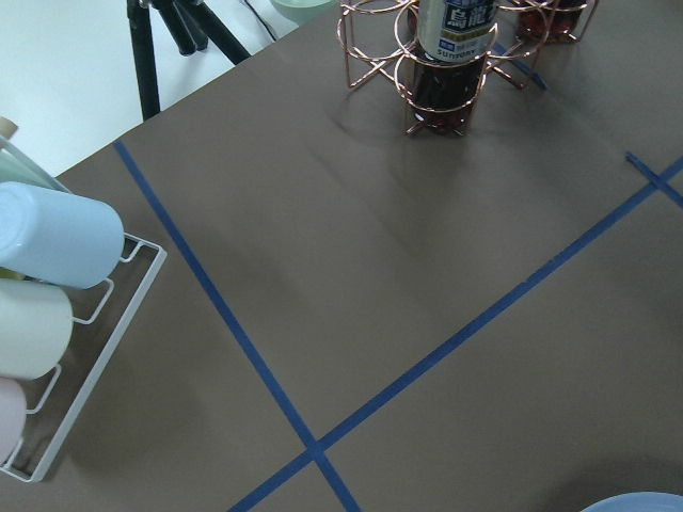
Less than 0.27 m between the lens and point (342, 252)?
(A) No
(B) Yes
A

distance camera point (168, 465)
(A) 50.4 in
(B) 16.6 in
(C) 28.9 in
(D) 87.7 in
B

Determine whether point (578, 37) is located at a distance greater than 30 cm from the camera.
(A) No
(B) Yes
B

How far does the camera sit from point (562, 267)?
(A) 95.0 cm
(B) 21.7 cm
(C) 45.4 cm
C

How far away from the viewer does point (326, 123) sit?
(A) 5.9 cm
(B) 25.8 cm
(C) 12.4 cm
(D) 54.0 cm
D

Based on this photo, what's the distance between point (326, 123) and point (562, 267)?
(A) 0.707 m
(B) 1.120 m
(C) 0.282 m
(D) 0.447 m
C

